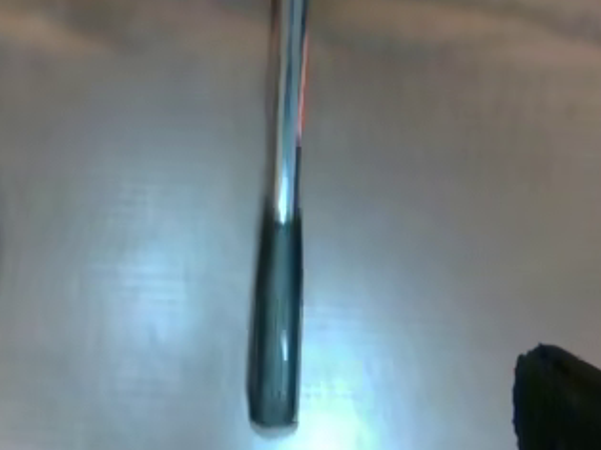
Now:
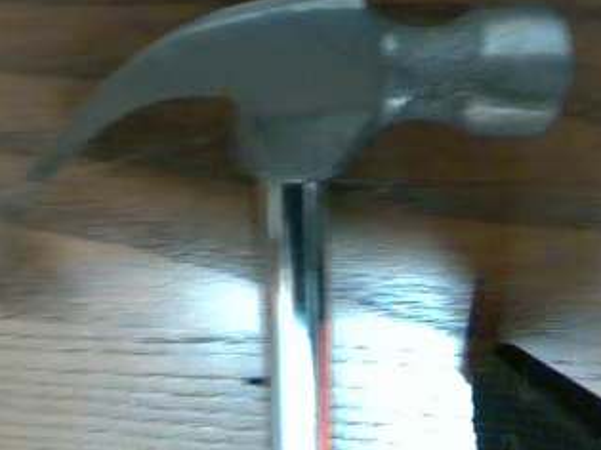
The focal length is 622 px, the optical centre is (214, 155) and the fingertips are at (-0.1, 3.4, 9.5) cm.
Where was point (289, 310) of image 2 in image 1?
[295, 25]
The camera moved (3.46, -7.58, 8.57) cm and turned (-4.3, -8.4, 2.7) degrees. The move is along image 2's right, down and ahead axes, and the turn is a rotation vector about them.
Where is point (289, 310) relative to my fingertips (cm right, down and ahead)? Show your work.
In image 1: (295, 25)
Lens distortion: small
Without the rotation = (295, 25) rotated by (4.3, 8.4, -2.7) degrees = (385, -36)
Disparity in y = -36 - 310 = -346 px
Pixels from centre = -36 - 155 = -191 px
Depth = (focal length × move down - pixels from centre × move ahead) / disparity = (622 × (-7.58) - (-191) × 8.57) / (-346) = (-4714.76 - (-1636.87)) / (-346) = -3077.89 / (-346) = 8.9 cm
Right of the camera = (x - centre x) × depth / focal length = (289 - 214) × 8.9 / 622 = 1.1 cm
Down from the camera = (y - centre y) × depth / focal length = (310 - 155) × 8.9 / 622 = 2.2 cm
From the fingertips = (right, down, depth) - fingertips = (1.1, 2.2, 8.9) - (-0.1, 3.4, 9.5) = (1.2, -1.2, -0.6) cm
Between the fingers? maybe
